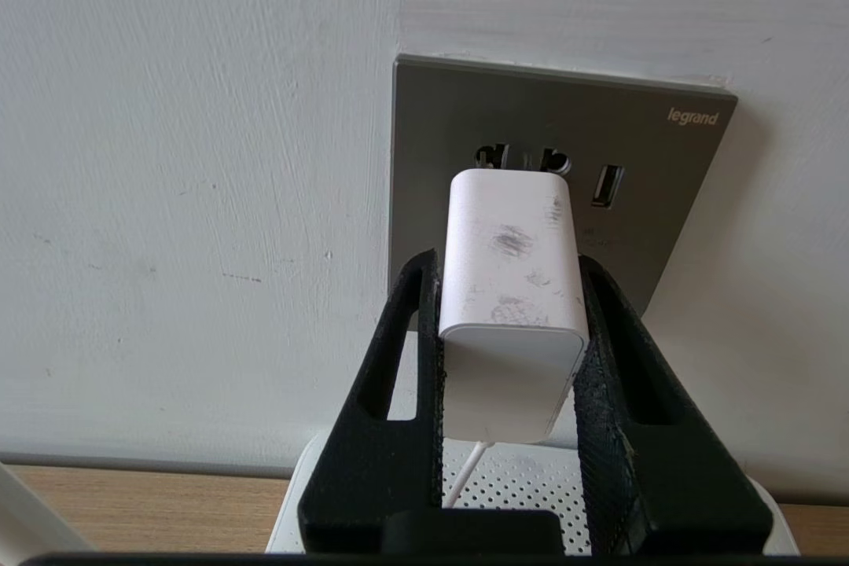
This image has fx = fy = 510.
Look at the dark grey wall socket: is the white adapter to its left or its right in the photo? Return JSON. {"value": "left"}
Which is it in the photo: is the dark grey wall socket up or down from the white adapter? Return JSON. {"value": "up"}
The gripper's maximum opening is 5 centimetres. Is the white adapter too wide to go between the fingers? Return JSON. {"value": false}
